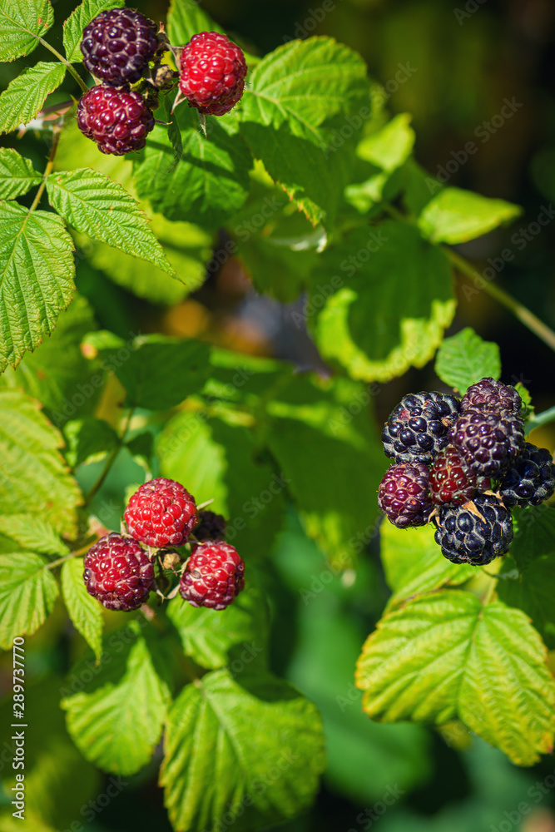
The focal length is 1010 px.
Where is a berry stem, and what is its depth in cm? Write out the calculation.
Location: (110, 459)
Endpoints: (87, 505), (134, 408)
Size in the image = √((134 − 87)² + (505 − 408)²) = 108 px
Physical size ≈ 2.1 cm
Distance = focal length × physical size ÷ size in the image = 1010 × 2.1 ÷ 108 = 19.6 cm
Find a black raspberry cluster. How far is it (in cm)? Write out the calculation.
Location: (131, 65)
Endpoints: (81, 98), (244, 60)
Size in the image = √((244 − 81)² + (98 − 60)²) = 167 px
Physical size ≈ 2.6 cm
Distance = focal length × physical size ÷ size in the image = 1010 × 2.6 ÷ 167 = 15.7 cm
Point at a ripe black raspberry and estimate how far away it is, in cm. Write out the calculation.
Location: (212, 73)
Endpoints: (208, 32), (216, 115)
Size in the image = √((216 − 208)² + (115 − 32)²) = 83 px
Physical size ≈ 1.3 cm
Distance = focal length × physical size ÷ size in the image = 1010 × 1.3 ÷ 83 = 15.8 cm
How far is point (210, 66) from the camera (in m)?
0.16
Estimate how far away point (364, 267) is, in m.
0.23
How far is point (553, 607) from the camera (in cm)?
18.4
